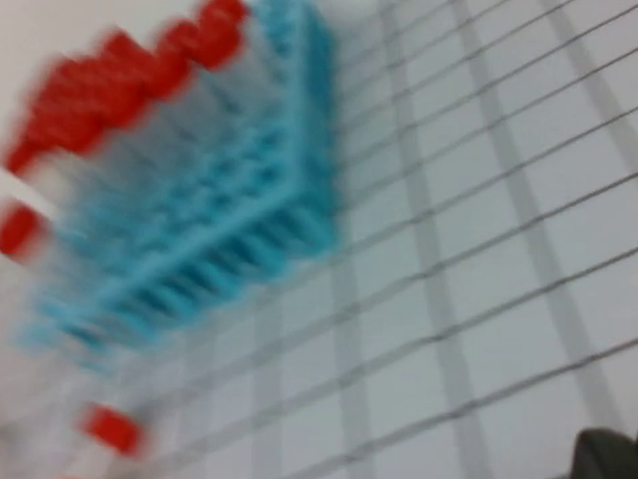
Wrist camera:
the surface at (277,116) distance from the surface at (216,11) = 6.3 cm
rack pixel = (215,240)
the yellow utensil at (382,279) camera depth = No yellow utensil in view
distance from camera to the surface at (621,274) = 31.3 cm
